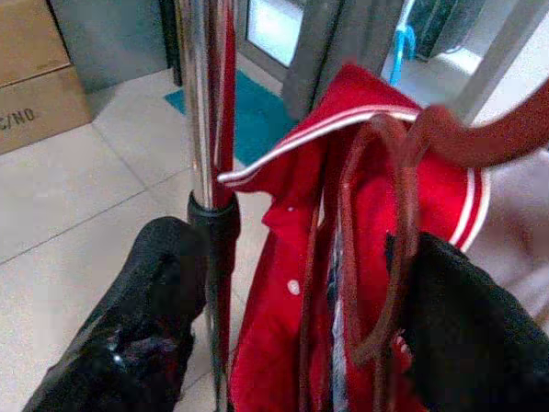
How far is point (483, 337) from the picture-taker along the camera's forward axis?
6.5cm

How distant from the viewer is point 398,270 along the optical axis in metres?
0.085

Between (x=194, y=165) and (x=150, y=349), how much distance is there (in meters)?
0.139

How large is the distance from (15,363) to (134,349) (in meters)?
0.959

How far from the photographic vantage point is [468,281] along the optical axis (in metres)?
0.072

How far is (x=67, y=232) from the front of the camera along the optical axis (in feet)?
3.208

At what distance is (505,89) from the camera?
33.76 inches

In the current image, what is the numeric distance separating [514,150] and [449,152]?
0.010 meters

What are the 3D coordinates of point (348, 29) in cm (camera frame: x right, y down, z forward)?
(16.9, -39.9, 83.7)

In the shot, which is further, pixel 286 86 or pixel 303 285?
pixel 286 86

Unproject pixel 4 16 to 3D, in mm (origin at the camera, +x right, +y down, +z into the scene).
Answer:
(-665, -467, 892)

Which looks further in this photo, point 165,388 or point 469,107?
point 469,107

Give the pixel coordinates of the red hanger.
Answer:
(387, 267)

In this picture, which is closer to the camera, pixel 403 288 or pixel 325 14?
pixel 403 288

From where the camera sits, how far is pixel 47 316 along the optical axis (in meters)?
0.848

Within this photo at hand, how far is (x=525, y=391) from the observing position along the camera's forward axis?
0.057 meters

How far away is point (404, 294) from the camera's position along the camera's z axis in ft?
0.277

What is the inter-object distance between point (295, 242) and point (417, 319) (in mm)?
185
